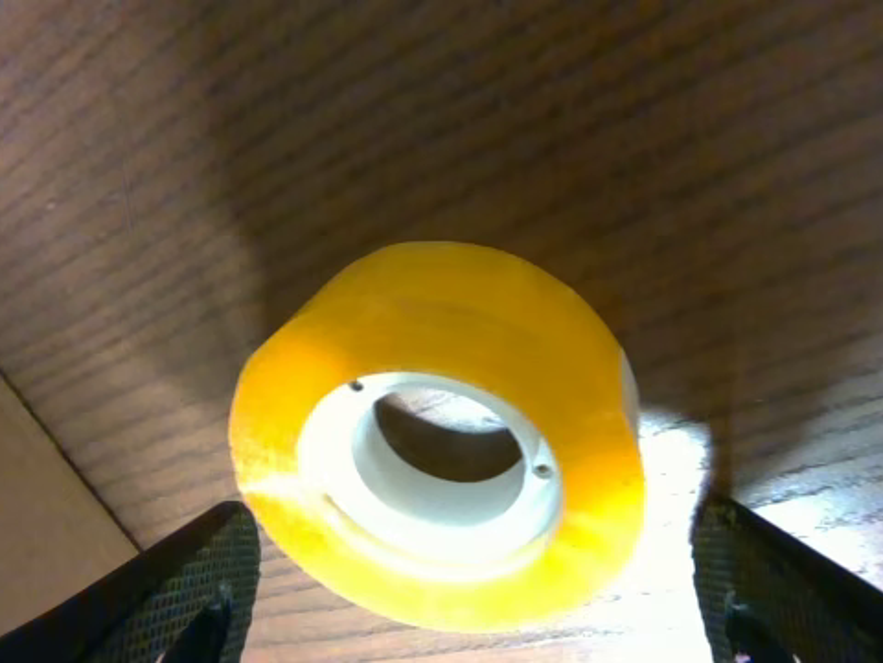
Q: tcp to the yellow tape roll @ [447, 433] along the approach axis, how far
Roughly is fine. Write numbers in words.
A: One centimetre.
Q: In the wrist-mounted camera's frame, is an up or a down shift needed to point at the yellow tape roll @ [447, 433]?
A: Up.
